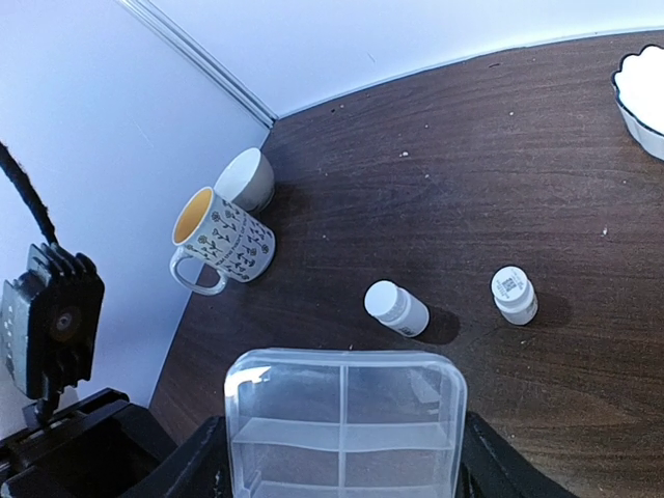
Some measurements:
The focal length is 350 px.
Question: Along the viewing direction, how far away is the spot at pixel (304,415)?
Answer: The camera sees the spot at pixel (304,415) at a depth of 0.085 metres.

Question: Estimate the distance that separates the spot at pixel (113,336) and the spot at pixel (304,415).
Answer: The spot at pixel (113,336) and the spot at pixel (304,415) sit about 0.579 metres from each other.

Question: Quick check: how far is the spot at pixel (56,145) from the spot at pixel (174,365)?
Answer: Between the spot at pixel (56,145) and the spot at pixel (174,365), the distance is 0.418 metres.

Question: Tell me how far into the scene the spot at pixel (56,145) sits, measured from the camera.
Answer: From where the picture was taken, the spot at pixel (56,145) is about 0.438 metres away.

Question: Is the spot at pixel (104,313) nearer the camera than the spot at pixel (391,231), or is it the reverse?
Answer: In the depth comparison of the spot at pixel (104,313) and the spot at pixel (391,231), the closer one is the spot at pixel (391,231).

